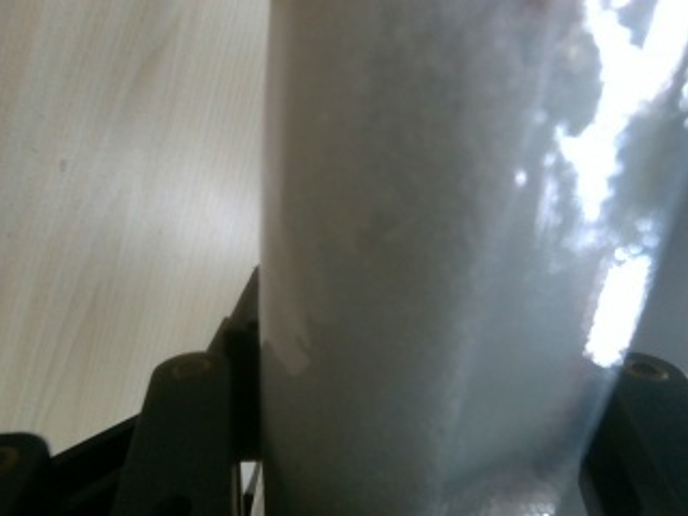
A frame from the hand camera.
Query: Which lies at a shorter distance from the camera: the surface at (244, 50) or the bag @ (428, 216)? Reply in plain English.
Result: Comparing the surface at (244, 50) and the bag @ (428, 216), the smaller distance from the camera belongs to the bag @ (428, 216).
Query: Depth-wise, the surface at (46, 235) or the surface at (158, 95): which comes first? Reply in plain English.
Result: Between the surface at (46, 235) and the surface at (158, 95), the one that comes first in depth is the surface at (46, 235).
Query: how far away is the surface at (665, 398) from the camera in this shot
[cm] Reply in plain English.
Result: The camera sees the surface at (665, 398) at a depth of 6.8 cm.
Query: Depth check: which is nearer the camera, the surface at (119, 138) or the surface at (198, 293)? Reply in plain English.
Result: When the surface at (119, 138) and the surface at (198, 293) are compared by distance to the camera, the closer is the surface at (119, 138).
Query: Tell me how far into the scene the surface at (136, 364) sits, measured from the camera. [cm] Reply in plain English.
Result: The distance from the camera to the surface at (136, 364) is 26.4 cm.
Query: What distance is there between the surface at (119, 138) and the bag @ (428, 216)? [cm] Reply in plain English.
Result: The surface at (119, 138) and the bag @ (428, 216) sit about 19.2 cm from each other.
